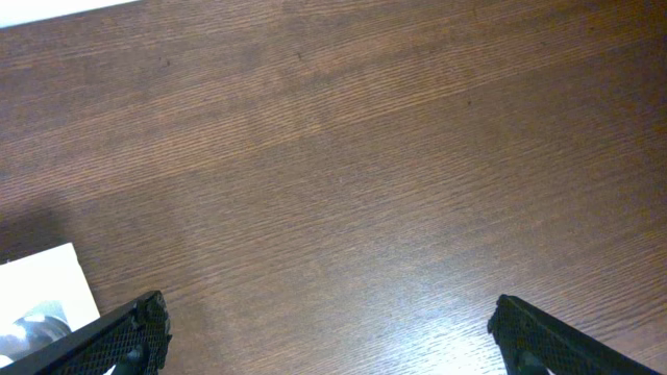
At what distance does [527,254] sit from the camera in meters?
0.324

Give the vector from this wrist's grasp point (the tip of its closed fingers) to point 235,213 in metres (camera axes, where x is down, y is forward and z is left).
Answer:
(-0.012, 0.192, 0.081)

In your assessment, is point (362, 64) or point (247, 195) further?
point (362, 64)

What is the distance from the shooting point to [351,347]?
0.294 meters

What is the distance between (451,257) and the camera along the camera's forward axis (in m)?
0.312

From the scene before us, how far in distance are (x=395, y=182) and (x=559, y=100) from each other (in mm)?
194

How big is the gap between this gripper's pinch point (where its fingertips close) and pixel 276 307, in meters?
0.209

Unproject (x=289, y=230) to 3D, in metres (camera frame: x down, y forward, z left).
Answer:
(0.038, 0.292, 0.036)

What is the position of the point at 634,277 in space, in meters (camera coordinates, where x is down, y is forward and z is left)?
(0.093, 0.339, -0.307)

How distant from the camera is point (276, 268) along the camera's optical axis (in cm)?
28.9

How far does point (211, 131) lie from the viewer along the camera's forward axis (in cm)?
28.8

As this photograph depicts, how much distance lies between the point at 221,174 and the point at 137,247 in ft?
0.293

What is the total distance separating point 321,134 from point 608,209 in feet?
0.986

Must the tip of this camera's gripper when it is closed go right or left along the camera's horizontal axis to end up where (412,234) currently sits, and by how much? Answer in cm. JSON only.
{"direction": "right", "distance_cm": 7.5}

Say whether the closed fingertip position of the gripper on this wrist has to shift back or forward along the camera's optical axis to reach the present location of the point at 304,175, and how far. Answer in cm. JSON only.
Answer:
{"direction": "forward", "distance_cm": 20.3}

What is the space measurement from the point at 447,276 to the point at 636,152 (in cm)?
24.5

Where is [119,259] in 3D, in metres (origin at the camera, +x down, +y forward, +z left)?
(0.060, 0.271, 0.171)

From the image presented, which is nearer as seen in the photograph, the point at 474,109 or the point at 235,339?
the point at 235,339

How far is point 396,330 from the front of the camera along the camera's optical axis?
300 mm

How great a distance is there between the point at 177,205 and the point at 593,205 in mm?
397

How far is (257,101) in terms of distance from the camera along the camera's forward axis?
0.970ft

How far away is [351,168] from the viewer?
0.997ft

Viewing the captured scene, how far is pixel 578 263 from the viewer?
331 mm

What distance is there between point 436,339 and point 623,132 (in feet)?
0.948

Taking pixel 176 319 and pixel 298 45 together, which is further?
pixel 298 45
